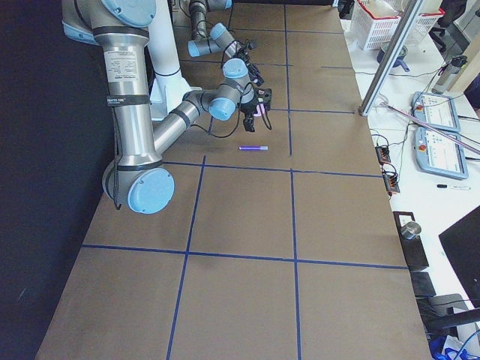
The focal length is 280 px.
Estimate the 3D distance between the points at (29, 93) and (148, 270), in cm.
67.2
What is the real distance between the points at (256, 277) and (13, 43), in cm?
99.9
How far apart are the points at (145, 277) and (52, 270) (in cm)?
37.5
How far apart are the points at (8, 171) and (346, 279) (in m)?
1.10
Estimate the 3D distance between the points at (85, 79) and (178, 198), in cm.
60.5
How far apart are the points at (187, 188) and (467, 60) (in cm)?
171.1
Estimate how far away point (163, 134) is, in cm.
85.5
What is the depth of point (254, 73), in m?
1.29
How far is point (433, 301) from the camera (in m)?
1.01
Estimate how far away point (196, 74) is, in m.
1.64
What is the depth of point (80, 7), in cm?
59.2
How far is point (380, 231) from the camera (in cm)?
107.1
